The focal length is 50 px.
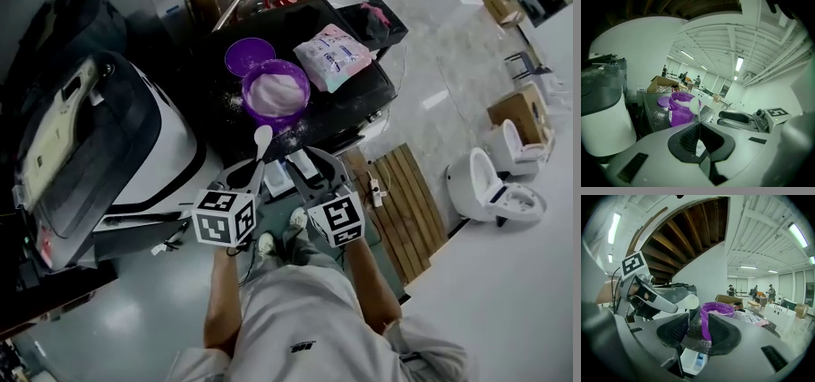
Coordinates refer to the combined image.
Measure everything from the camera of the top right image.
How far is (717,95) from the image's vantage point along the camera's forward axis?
4.858 metres

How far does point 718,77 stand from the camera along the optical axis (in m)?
4.823

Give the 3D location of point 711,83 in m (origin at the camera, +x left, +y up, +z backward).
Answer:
(-1.165, 1.053, -5.073)

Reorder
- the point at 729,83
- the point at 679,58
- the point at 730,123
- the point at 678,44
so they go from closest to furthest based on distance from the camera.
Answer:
the point at 730,123
the point at 678,44
the point at 679,58
the point at 729,83

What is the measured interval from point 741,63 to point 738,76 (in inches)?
90.53

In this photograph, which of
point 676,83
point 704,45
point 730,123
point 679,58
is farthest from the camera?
point 679,58

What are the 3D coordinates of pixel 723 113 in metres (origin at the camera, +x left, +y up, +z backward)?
(-0.079, -0.061, -0.163)

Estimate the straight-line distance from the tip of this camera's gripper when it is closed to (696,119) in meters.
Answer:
0.320

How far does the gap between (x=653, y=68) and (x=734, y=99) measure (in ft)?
18.001

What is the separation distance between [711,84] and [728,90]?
5.289 ft

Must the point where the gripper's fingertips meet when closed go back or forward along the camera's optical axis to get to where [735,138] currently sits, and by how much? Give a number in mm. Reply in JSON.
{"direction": "back", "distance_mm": 69}

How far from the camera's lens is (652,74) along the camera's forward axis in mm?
1043

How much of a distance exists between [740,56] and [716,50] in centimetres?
121.8

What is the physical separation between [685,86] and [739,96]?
182.91 inches

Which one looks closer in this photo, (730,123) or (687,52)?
(730,123)

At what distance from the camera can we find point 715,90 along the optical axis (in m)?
5.063

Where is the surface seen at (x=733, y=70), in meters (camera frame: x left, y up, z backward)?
(-2.073, 1.401, -2.811)

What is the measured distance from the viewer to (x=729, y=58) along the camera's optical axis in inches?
83.37

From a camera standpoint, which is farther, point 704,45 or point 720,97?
point 720,97

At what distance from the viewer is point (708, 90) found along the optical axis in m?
5.113

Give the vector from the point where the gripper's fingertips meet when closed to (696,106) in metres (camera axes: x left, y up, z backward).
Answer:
(0.014, 0.023, -0.021)

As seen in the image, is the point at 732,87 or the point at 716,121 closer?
the point at 716,121

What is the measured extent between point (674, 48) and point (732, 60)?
12.532 feet

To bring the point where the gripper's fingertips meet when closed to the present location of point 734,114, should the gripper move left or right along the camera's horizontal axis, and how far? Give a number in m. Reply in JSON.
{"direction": "right", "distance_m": 0.109}

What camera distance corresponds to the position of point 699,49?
2468 millimetres

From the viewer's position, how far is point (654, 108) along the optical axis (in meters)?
0.310

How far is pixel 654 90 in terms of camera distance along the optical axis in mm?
691
